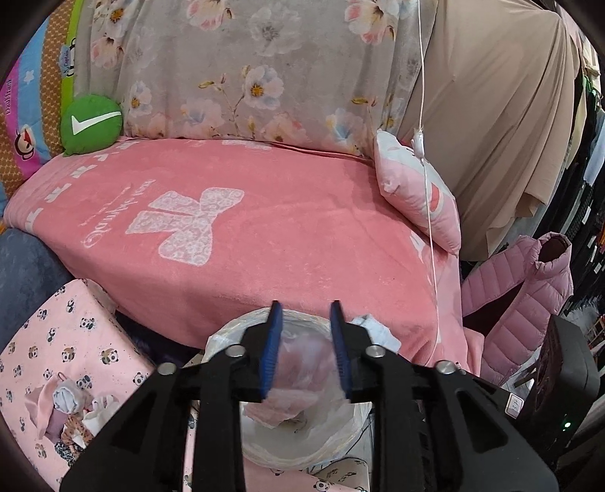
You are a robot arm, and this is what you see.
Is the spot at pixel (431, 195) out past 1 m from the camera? No
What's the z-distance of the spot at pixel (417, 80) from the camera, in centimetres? 60.2 cm
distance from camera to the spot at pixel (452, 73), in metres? 0.511 m
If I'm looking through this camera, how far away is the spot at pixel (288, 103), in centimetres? 72.6 cm
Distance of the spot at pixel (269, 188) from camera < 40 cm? No
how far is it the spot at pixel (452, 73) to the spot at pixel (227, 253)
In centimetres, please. 89.2 cm
